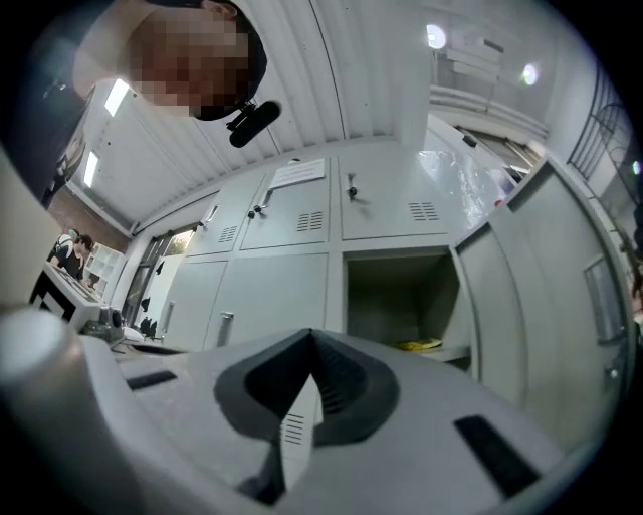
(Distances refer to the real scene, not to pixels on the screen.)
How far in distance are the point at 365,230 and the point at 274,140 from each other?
1.637 metres

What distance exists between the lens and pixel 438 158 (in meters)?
0.513

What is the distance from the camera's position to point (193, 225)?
2.125 m

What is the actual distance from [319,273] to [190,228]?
112.31 inches

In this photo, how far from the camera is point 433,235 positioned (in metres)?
0.282

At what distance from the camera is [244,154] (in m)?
1.480

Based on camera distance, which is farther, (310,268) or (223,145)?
(223,145)

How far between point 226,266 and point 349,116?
163.4 centimetres

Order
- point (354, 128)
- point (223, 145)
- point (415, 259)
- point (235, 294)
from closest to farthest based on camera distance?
point (415, 259), point (235, 294), point (354, 128), point (223, 145)

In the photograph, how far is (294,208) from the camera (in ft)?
1.429

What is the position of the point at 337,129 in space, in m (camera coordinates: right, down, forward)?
(0.225, -1.256, 1.239)

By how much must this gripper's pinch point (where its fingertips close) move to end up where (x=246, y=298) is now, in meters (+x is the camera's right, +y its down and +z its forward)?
(-0.149, 0.044, 0.220)

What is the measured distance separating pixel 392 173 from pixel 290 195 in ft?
1.090

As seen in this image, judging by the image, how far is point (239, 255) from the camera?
1.315ft

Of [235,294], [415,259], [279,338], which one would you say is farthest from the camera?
[235,294]

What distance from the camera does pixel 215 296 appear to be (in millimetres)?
353

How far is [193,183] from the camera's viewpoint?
1.776 m

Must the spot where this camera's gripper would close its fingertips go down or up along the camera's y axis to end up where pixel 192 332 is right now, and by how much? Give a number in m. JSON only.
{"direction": "down", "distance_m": 0.150}

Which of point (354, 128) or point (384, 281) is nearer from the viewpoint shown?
point (384, 281)

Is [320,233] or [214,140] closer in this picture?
[320,233]

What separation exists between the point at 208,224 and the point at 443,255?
2.573 ft

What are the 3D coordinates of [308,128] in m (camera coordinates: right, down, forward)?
(-0.053, -1.268, 1.245)

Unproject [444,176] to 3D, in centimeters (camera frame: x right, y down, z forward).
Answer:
(51.7, -31.7, 45.3)

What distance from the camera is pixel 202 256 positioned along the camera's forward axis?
1.481 ft

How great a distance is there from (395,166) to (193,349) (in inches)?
31.30

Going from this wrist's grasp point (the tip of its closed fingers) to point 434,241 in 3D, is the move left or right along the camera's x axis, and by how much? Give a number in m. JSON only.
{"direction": "right", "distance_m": 0.264}

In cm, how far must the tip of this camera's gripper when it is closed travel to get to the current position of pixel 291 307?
19.4
